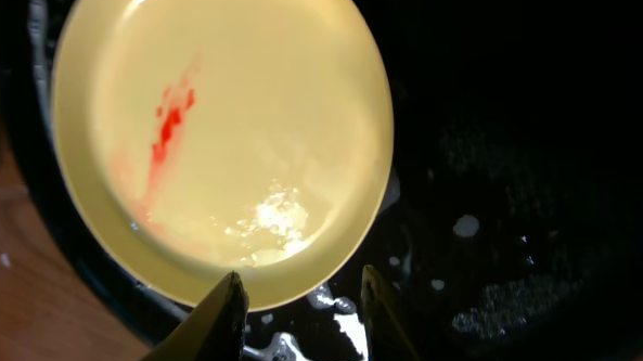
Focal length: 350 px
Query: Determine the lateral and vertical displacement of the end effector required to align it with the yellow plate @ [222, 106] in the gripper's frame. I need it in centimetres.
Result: The offset is 3.7 centimeters left and 2.5 centimeters up.
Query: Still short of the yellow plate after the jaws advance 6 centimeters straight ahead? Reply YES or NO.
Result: YES
